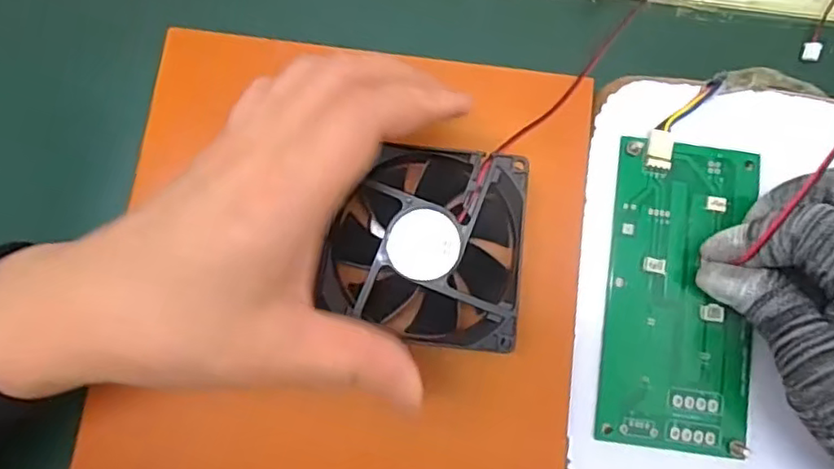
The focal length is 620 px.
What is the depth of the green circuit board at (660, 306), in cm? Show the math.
Opposite edges: (695, 145), (668, 449)
True size ≈ 13.6 cm
Size in pixels = √((695 − 668)² + (449 − 145)²) = 305 px
Distance from the camera = focal length × true size ÷ size in pixels = 620 × 13.6 ÷ 305 = 27.6 cm
